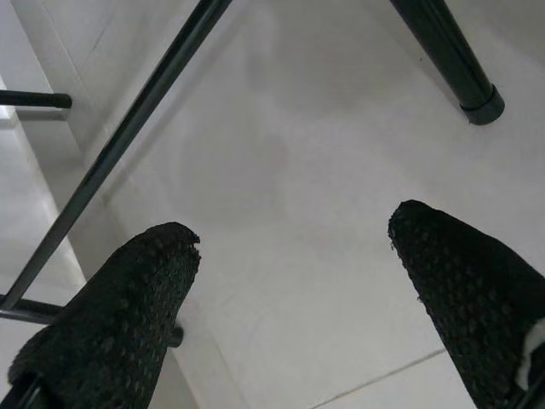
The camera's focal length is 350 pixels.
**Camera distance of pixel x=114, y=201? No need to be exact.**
65 centimetres or so.

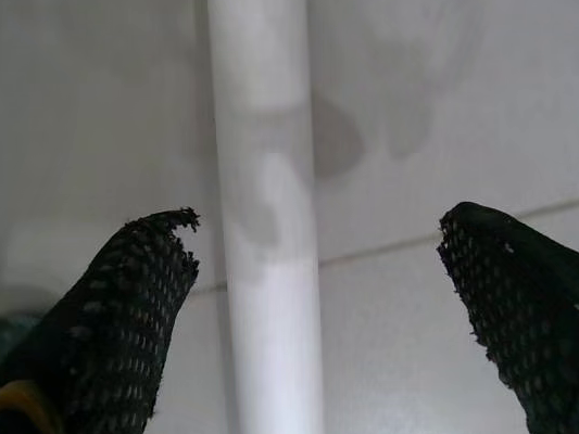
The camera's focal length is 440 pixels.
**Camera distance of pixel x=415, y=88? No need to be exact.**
16 centimetres or so.

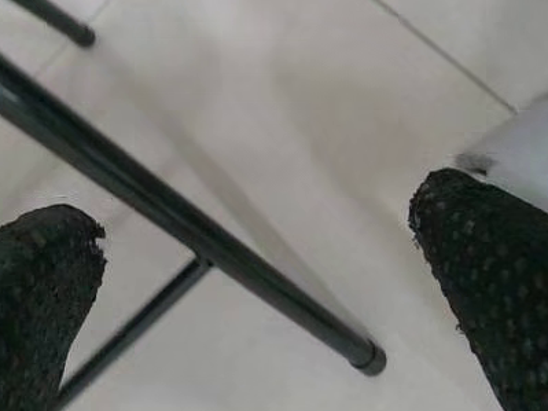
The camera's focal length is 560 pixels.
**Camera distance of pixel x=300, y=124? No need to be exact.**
47 centimetres or so.

